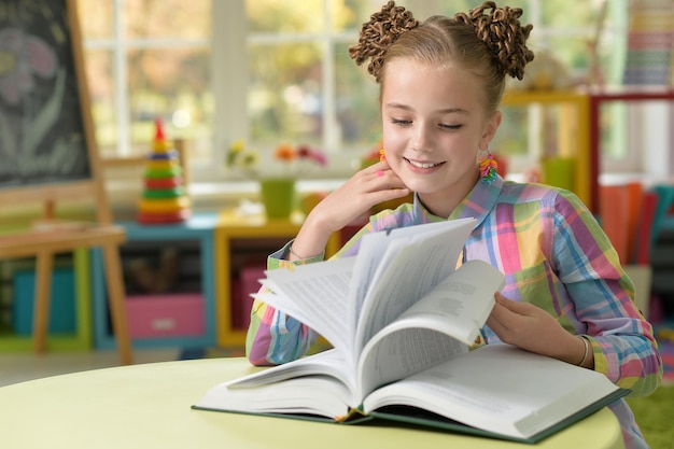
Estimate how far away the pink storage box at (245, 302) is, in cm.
362.9
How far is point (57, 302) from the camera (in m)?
3.727
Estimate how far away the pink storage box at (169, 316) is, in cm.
364.3
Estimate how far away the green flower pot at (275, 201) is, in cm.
363.7
